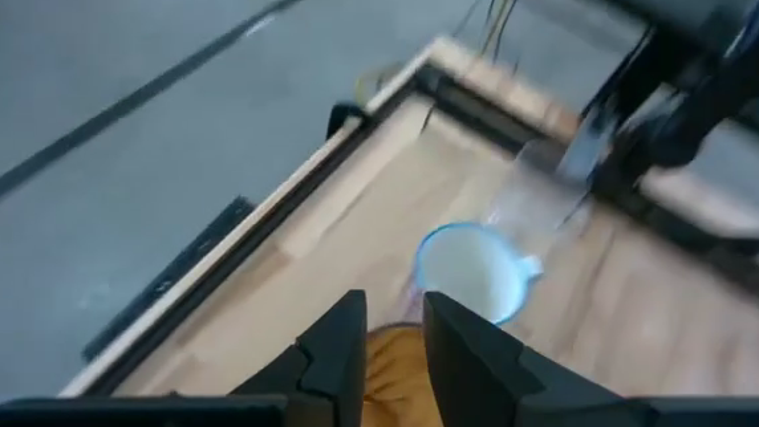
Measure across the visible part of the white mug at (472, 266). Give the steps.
Real span ≈ 8.6 cm
Opposite edges: (421, 243), (528, 291)
Apparent span = √((528 - 421)² + (291 - 243)²) = 117 px
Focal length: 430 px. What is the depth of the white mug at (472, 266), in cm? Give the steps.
Distance from the camera = focal length × real span / apparent span = 430 × 8.6 / 117 = 31.6 cm
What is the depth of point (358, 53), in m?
2.098
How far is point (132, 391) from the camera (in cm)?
46.8
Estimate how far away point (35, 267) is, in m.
1.373
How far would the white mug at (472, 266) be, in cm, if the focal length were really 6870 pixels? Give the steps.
Distance from the camera = focal length × real span / apparent span = 6870 × 8.6 / 117 = 505.0 cm
